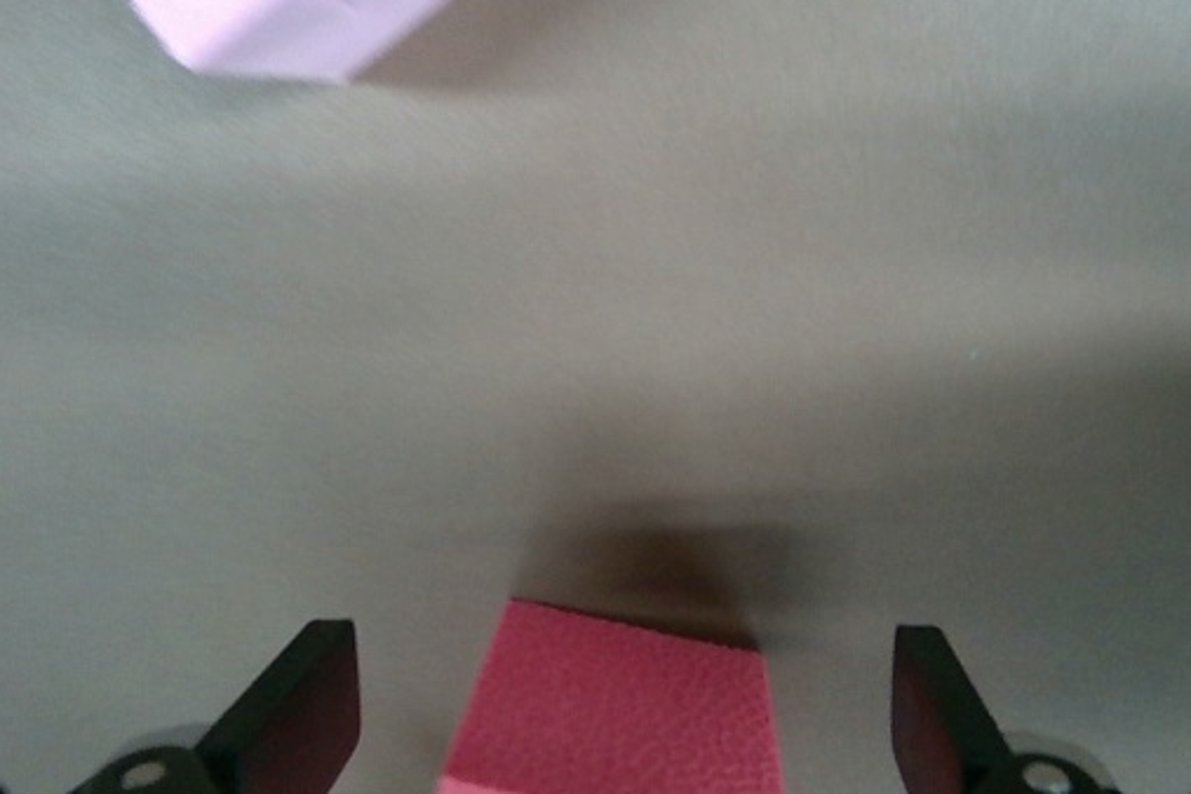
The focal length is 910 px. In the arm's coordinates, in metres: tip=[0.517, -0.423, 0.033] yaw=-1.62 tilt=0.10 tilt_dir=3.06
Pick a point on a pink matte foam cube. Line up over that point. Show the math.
Pink matte foam cube: pixel (614, 755)
Going straight down, the gripper lands at: (636, 573)
Error right in the image ≈ -0.002 m
Error up in the image ≈ -0.015 m
Image right, in the arm's axes = (cos(yaw), sin(yaw)) = (cos(-1.62), sin(-1.62)) = (-0.049, -0.999)
Image up, in the arm's axes = (-sin(yaw), cos(yaw)) = (0.999, -0.049)
Move = error right · image right + error up · image up = -0.002 · (-0.049, -0.999) + (-0.015) · (0.999, -0.049) = (-0.015, 0.003) m
New position = tip + move = (0.517, -0.423) + (-0.015, 0.003) = (0.502, -0.420) m
Length of the move = √((-0.015)² + 0.003²) = 0.015 m
Lined up already (within 0.02 m)? 0.015 < 0.02, so yes
